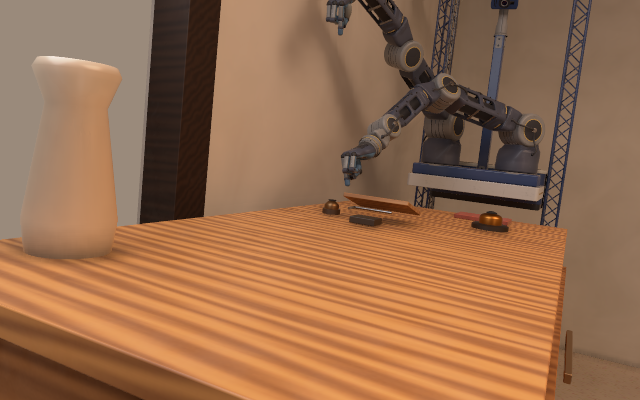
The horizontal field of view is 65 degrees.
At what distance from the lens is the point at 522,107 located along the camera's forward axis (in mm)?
3187

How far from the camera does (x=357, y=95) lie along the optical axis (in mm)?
1952

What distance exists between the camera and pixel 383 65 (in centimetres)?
215.1

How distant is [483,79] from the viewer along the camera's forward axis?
328.7 cm

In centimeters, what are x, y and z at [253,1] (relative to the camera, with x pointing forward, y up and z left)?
(128.7, 50.9, 17.1)

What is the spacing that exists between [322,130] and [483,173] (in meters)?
0.579

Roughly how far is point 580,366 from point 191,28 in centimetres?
288.1

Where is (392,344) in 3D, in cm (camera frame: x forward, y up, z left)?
(42.8, -12.3, -6.2)

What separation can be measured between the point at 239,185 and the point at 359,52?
0.856 meters

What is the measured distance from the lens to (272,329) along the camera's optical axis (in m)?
0.433

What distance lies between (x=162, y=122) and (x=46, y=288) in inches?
25.94

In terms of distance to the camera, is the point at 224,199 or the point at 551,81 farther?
the point at 551,81

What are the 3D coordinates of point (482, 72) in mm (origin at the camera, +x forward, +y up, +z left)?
(3288, 836, -1065)

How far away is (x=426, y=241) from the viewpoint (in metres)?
0.986

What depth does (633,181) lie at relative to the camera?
9.623 feet

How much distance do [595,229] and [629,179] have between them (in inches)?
13.63

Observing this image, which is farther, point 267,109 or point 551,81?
point 551,81

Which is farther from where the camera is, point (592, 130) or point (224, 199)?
point (592, 130)

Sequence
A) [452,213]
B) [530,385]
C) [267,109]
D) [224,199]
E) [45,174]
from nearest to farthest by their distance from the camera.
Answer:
1. [530,385]
2. [45,174]
3. [224,199]
4. [267,109]
5. [452,213]

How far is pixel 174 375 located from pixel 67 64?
397 mm

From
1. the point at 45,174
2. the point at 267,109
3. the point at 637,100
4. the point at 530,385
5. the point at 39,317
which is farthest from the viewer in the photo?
the point at 637,100

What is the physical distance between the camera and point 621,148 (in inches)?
116.27

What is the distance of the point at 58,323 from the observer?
15.67 inches
